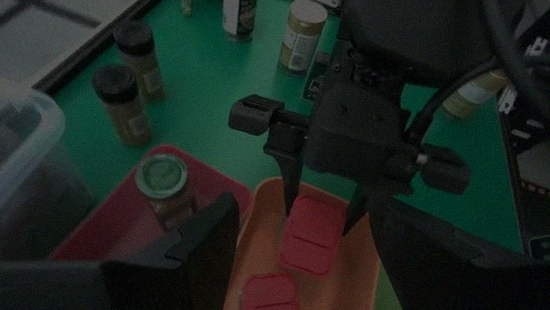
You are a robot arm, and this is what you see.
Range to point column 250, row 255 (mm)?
331 millimetres
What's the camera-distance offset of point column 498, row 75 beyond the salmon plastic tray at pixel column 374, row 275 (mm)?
167 millimetres
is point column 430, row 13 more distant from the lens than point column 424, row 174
no
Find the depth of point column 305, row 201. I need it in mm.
241 millimetres
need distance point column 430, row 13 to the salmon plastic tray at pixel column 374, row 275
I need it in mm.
234 millimetres
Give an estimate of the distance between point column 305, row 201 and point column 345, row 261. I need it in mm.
138 millimetres
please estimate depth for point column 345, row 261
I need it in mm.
332 millimetres
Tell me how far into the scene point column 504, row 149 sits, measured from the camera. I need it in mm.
517 millimetres
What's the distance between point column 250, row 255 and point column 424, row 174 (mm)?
220 millimetres
